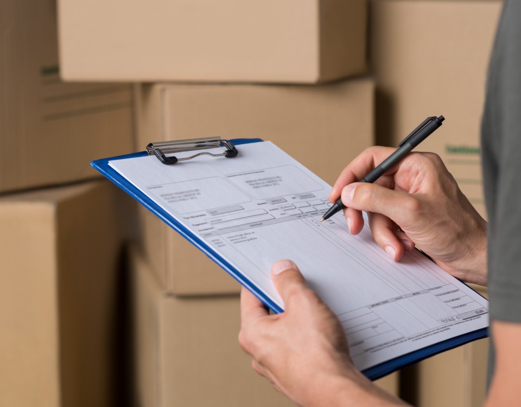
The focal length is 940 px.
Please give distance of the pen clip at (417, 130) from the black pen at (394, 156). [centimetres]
3.1
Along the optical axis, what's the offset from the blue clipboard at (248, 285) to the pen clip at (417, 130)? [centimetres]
11.8
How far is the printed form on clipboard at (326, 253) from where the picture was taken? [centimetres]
78.4
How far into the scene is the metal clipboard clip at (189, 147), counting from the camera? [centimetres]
85.5
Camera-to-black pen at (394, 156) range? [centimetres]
84.9
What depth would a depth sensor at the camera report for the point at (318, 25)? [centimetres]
108.9
